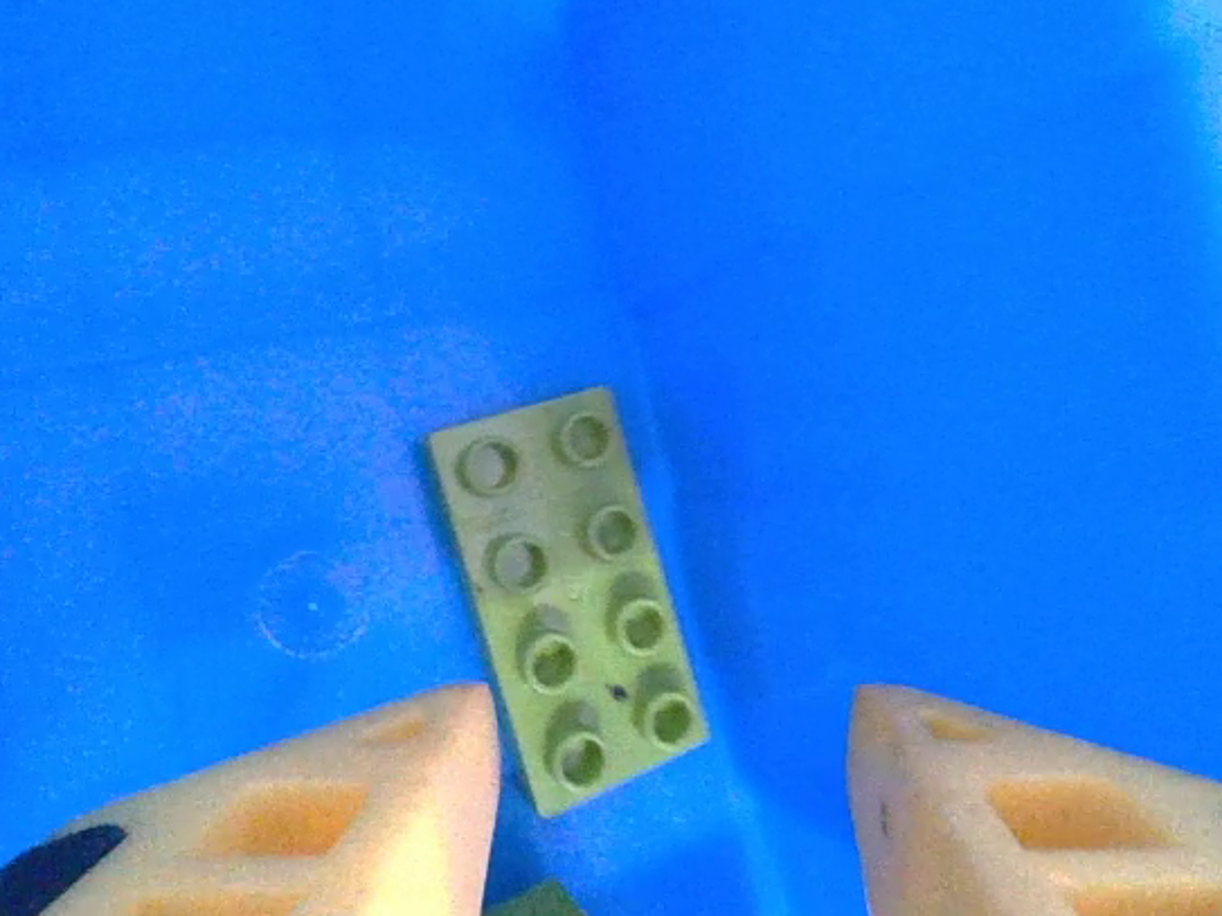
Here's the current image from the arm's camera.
Query: is the lime green lego thinner than 1.9 cm across
Result: no
Query: How long would the lime green lego be if I held it up to a ruler (centimetres)?
Result: 6.3 cm
